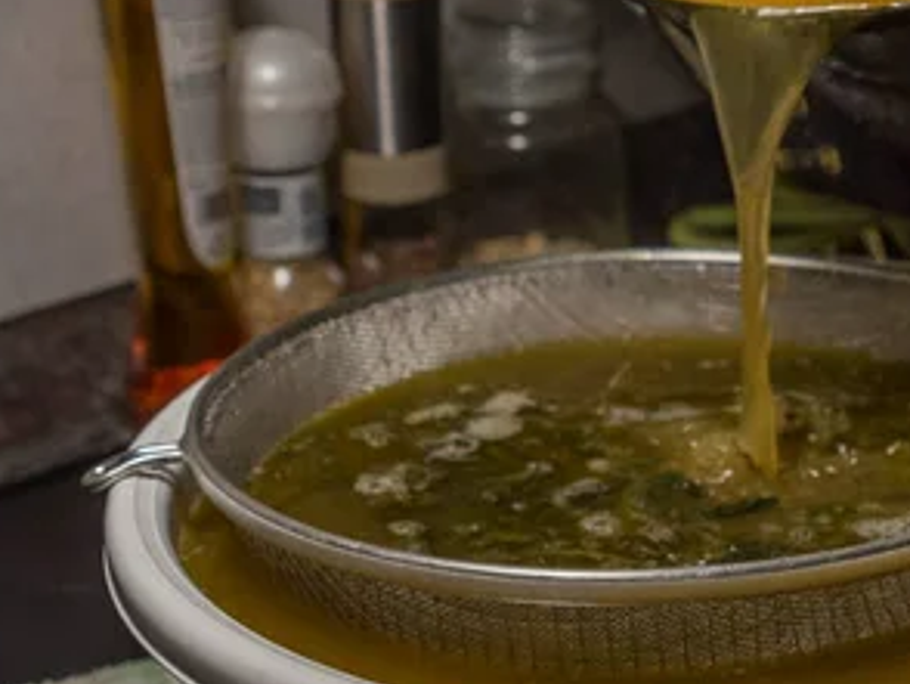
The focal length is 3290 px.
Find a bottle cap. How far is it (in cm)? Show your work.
Location: (283, 100)
Opposite edges: (280, 29), (286, 168)
Apparent span = √((286 − 280)² + (168 − 29)²) = 139 px
True span ≈ 5.1 cm
Depth = focal length × true span ÷ apparent span = 3290 × 5.1 ÷ 139 = 120.7 cm
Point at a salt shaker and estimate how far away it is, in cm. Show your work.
Location: (283, 174)
Opposite edges: (283, 29), (283, 323)
Apparent span = 323 − 29 = 294 px
True span ≈ 10.8 cm
Depth = focal length × true span ÷ apparent span = 3290 × 10.8 ÷ 294 = 120.9 cm
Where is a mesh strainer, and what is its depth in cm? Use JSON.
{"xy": [769, 586], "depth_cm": 86.4}
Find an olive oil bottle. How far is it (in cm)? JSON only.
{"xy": [168, 47], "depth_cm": 118.1}
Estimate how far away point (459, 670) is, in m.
0.89
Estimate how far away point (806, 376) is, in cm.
105.4
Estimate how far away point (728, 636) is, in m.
0.88
